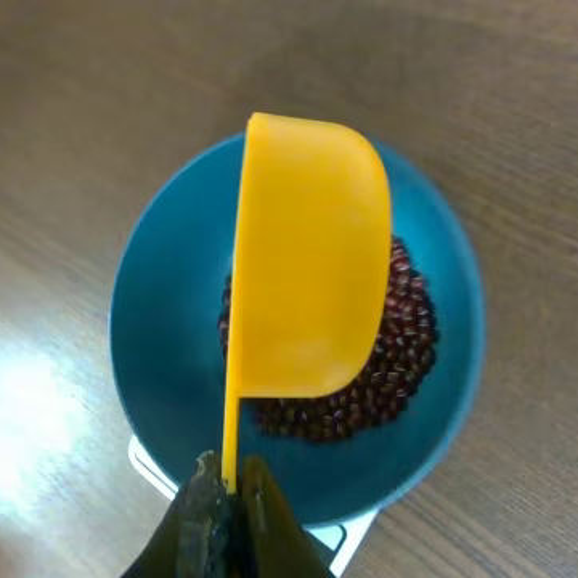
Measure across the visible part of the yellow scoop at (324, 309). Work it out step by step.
Physical size ≈ 3.1 cm
Opposite edges: (232, 302), (381, 314)
Size in the image = √((381 − 232)² + (314 − 302)²) = 149 px
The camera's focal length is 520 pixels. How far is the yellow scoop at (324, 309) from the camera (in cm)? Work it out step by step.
Distance = focal length × physical size / size in the image = 520 × 3.1 / 149 = 10.8 cm
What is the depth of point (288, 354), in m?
0.10
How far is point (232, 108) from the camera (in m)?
0.36
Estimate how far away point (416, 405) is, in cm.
24.2
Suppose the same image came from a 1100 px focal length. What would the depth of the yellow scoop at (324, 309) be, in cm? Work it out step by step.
Distance = focal length × physical size / size in the image = 1100 × 3.1 / 149 = 22.9 cm
